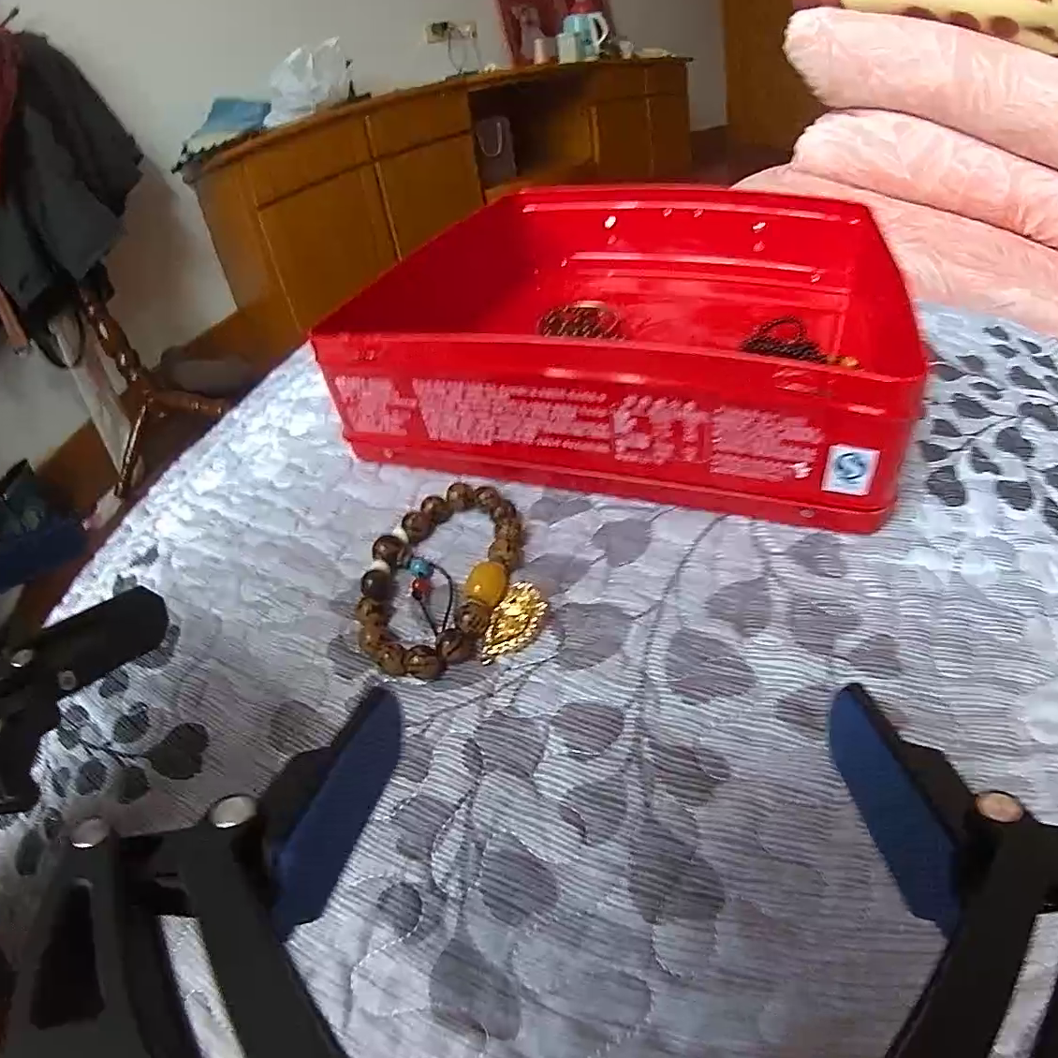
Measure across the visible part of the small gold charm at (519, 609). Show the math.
True size ≈ 2.4 cm
Edges: (504, 654), (529, 583)
Size in pixels = √((529 − 504)² + (654 − 583)²) = 75 px
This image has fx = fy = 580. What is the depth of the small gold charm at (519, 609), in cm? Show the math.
Distance from the camera = focal length × true size ÷ size in pixels = 580 × 2.4 ÷ 75 = 18.6 cm
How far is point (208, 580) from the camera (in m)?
0.210
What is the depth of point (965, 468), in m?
0.219
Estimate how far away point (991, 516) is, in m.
0.199
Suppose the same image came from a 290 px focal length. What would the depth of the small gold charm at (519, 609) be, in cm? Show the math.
Distance from the camera = focal length × true size ÷ size in pixels = 290 × 2.4 ÷ 75 = 9.3 cm
